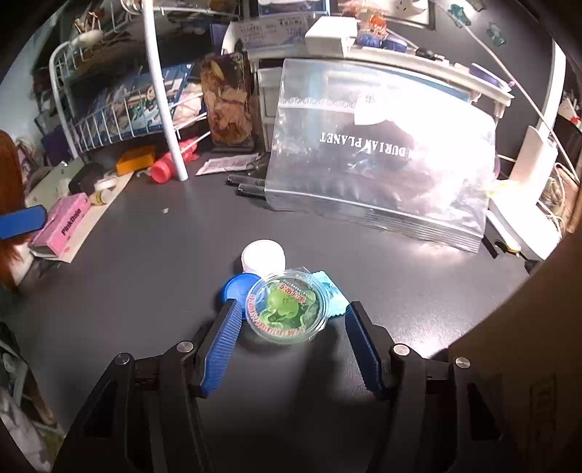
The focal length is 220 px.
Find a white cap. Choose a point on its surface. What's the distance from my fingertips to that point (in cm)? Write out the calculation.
Where the fingertips would meet: at (292, 309), depth ≈ 12.9 cm
White cap: at (263, 257), depth ≈ 15.5 cm
Ahead = object depth − fingertip depth = 15.5 − 12.9 = 2.6 cm
Right of the fingertips ≈ -1.9 cm
Down from the fingertips ≈ -3.0 cm
Distance = √(ahead² + right² + down²) = √(2.6² + (-1.9)² + (-3.0)²) = 4.4 cm
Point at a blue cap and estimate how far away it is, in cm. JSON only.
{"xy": [239, 285], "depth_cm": 13.9}
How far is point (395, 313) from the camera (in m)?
0.14
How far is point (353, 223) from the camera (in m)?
0.20
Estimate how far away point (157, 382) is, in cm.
6.0
